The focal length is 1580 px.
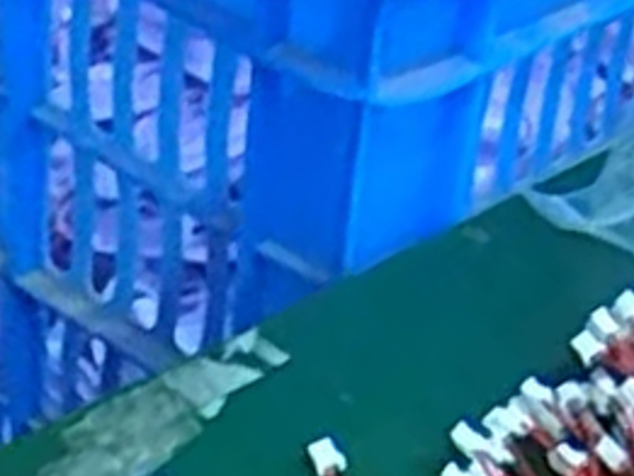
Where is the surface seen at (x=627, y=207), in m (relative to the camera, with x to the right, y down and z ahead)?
(0.084, -0.008, 0.422)

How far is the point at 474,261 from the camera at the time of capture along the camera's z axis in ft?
1.34

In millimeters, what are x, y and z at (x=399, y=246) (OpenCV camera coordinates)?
(22, 2, 416)

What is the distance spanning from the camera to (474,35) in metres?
0.40

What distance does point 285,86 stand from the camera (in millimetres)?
404

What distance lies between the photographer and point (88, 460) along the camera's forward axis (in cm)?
33.1

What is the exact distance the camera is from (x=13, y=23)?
48.0 cm

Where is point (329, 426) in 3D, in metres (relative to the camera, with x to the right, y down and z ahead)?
(0.003, 0.040, 0.338)

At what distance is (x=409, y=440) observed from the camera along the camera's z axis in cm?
33.7

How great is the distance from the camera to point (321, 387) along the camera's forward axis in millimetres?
353

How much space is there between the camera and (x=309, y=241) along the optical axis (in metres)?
0.42

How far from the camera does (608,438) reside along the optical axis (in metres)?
0.33
